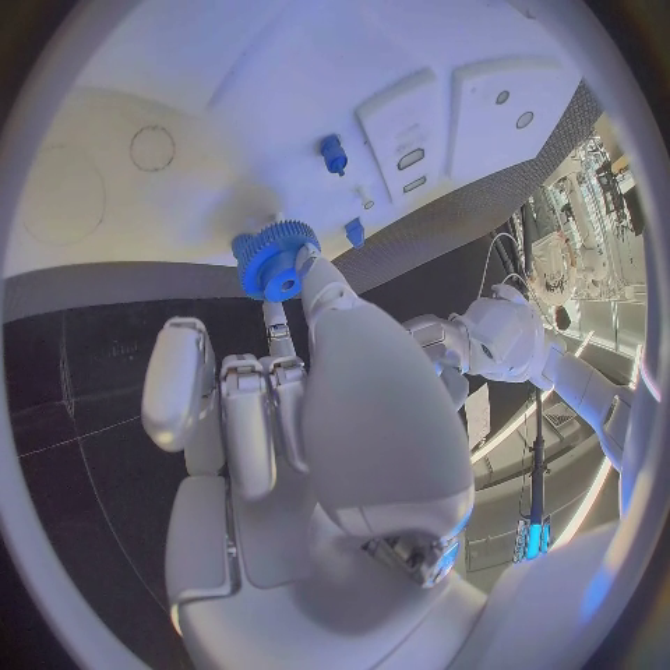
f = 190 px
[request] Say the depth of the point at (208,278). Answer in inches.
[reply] 7.5
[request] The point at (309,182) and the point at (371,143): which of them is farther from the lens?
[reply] point at (309,182)
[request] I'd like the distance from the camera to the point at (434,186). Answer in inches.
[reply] 6.2
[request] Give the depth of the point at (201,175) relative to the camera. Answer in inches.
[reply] 3.1
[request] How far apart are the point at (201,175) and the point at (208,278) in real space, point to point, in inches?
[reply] 5.2
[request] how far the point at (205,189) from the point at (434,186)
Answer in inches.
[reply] 8.2
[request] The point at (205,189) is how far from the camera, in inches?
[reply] 3.5
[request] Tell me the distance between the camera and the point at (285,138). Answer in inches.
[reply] 3.3
